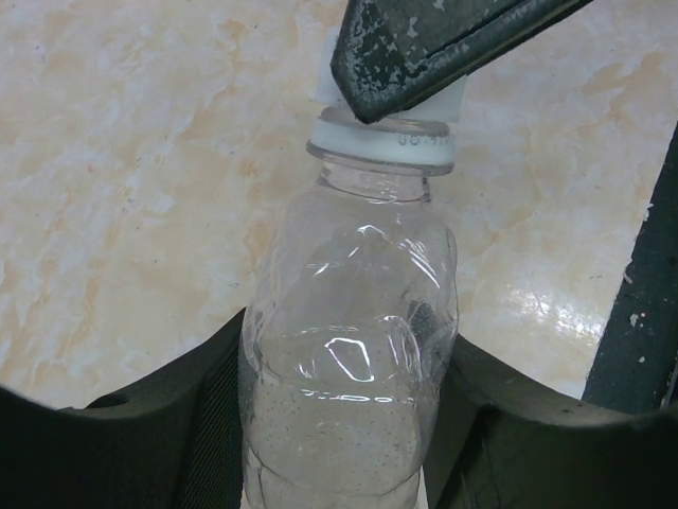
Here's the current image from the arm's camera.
Depth ordering question: point 232,379 in front of point 202,233 relative to the camera? Yes or no? Yes
What is the distance between the camera and point 640,224, in mm? Just the number. 232
Given point 443,344 and point 573,120, return the one closer to the camera. point 443,344
